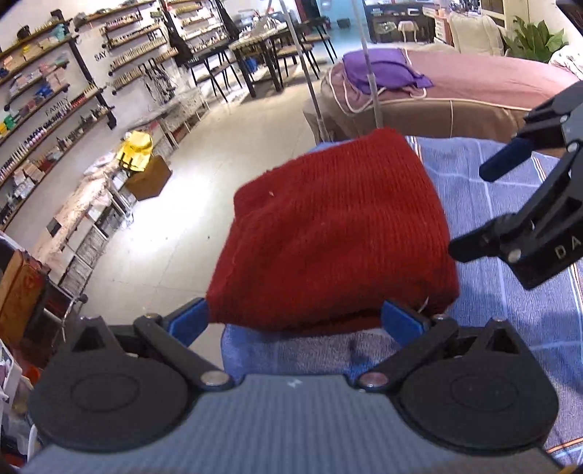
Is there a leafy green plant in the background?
Yes, at the upper right.
Tell me how far into the scene the point at (370, 24) sits, measured from the camera. A rough figure will do. Answer in a sentence.
The point at (370, 24) sits 312 cm from the camera.
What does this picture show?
A black robotic gripper is poised over a dark red folded cloth item on a blue striped surface, with another robot arm at the right and a room with shelves, tables and stools behind.
Check which of the tiled floor @ (226, 146) and the point at (247, 424) is farther from the camera. Answer in a sentence.
Between the tiled floor @ (226, 146) and the point at (247, 424), the one lying at greater depth is the tiled floor @ (226, 146).
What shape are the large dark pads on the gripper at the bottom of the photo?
They are rounded, roughly circular discs.
